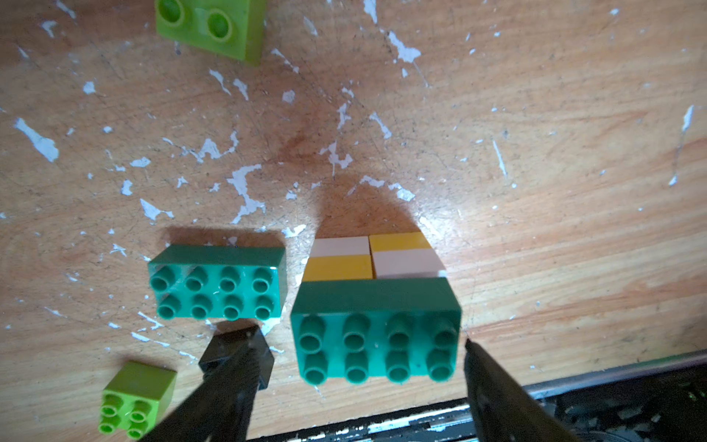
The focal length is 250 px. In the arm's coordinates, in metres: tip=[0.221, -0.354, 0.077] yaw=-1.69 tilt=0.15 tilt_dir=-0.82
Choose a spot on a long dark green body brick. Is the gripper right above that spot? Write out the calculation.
Long dark green body brick: at (376, 337)
Going straight down, the gripper lands at: (358, 355)
Gap right in the image ≈ 0.007 m
Gap up in the image ≈ 0.008 m
Image right, in the arm's axes = (cos(yaw), sin(yaw)) = (cos(-1.69), sin(-1.69)) = (-0.119, -0.993)
Image up, in the arm's axes = (-sin(yaw), cos(yaw)) = (0.993, -0.119)
Move = gap right × image right + gap up × image up = 0.007 × (-0.119, -0.993) + 0.008 × (0.993, -0.119) = (0.007, -0.008) m
Goal = tip + move = (0.221, -0.354) + (0.007, -0.008) = (0.228, -0.362) m
Length of the move = √(0.007² + (-0.008)²) = 0.011 m
Lined up (within 0.02 m)? 0.011 < 0.02, so yes
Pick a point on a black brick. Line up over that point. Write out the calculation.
Black brick: at (229, 344)
Going straight down, the gripper lands at: (358, 355)
Gap right in the image ≈ -0.075 m
Gap up in the image ≈ -0.043 m (measured parallel to the ground, though from here the point appears above the landing spot)
Image right, in the arm's axes = (cos(yaw), sin(yaw)) = (cos(-1.69), sin(-1.69)) = (-0.119, -0.993)
Image up, in the arm's axes = (-sin(yaw), cos(yaw)) = (0.993, -0.119)
Move = gap right × image right + gap up × image up = -0.075 × (-0.119, -0.993) + (-0.043) × (0.993, -0.119) = (-0.034, 0.080) m
Goal = tip + move = (0.221, -0.354) + (-0.034, 0.080) = (0.187, -0.274) m
Length of the move = √((-0.034)² + 0.080²) = 0.087 m
Lined up already (within 0.02 m)? 0.087 ≥ 0.02, so no
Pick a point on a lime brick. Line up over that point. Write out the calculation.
Lime brick: at (133, 398)
Going straight down, the gripper lands at: (358, 355)
Gap right in the image ≈ -0.134 m
Gap up in the image ≈ -0.071 m
Image right, in the arm's axes = (cos(yaw), sin(yaw)) = (cos(-1.69), sin(-1.69)) = (-0.119, -0.993)
Image up, in the arm's axes = (-sin(yaw), cos(yaw)) = (0.993, -0.119)
Move = gap right × image right + gap up × image up = -0.134 × (-0.119, -0.993) + (-0.071) × (0.993, -0.119) = (-0.055, 0.142) m
Goal = tip + move = (0.221, -0.354) + (-0.055, 0.142) = (0.166, -0.212) m
Length of the move = √((-0.055)² + 0.142²) = 0.152 m
Lined up already (within 0.02 m)? 0.152 ≥ 0.02, so no
